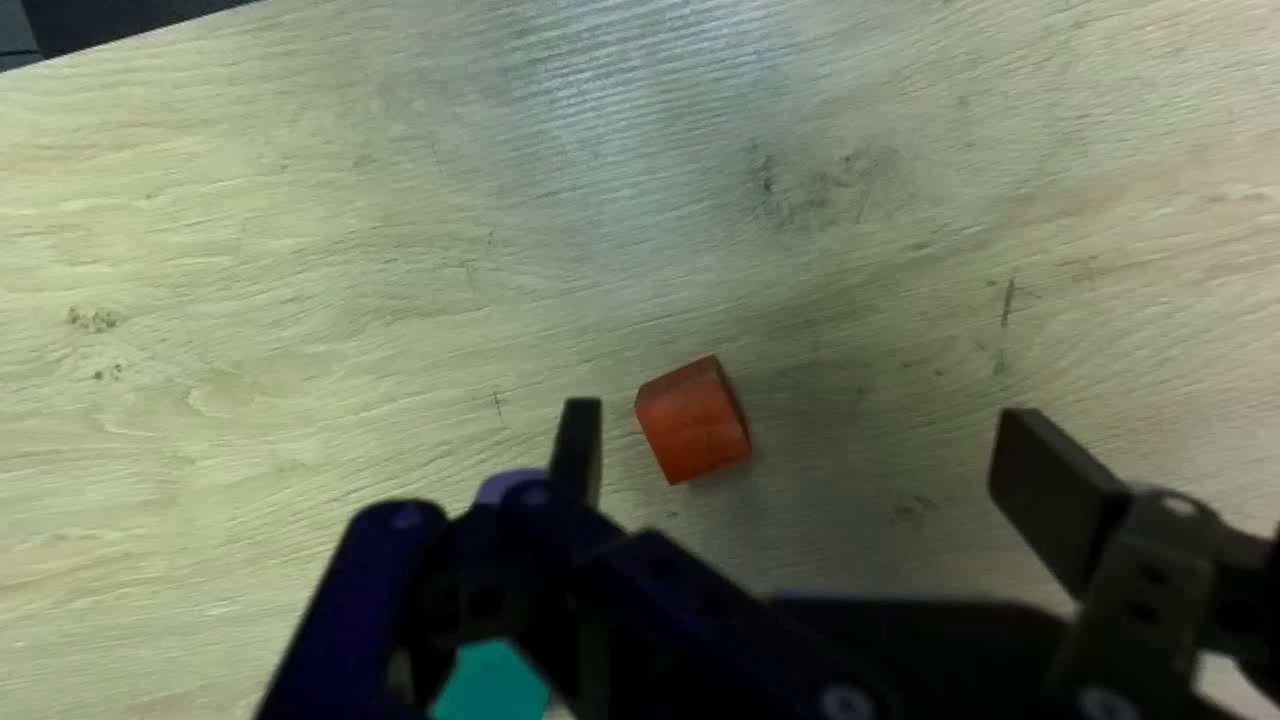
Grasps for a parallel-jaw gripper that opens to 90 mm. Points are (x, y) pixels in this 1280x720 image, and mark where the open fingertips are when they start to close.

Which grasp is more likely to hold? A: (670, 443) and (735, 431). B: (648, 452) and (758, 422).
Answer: B

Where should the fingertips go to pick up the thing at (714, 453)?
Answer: [[634, 439], [754, 386]]

